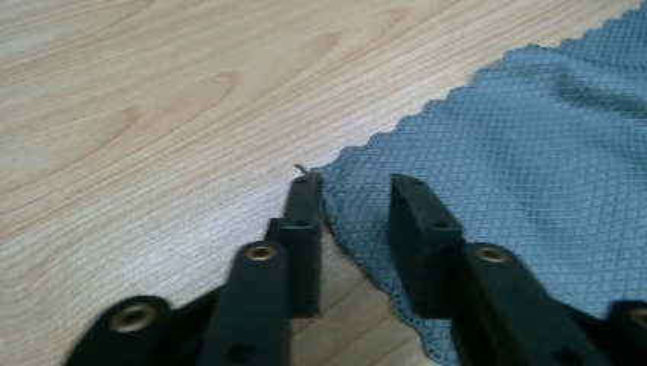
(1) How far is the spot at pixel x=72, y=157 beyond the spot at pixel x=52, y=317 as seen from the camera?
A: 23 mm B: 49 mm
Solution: A: 23 mm
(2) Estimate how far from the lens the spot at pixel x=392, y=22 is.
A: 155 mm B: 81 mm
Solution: A: 155 mm
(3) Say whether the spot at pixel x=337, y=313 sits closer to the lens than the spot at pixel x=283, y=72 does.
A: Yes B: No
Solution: A: Yes
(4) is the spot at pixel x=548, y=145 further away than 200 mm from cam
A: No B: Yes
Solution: A: No
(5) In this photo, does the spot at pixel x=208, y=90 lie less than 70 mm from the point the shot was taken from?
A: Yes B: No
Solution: B: No
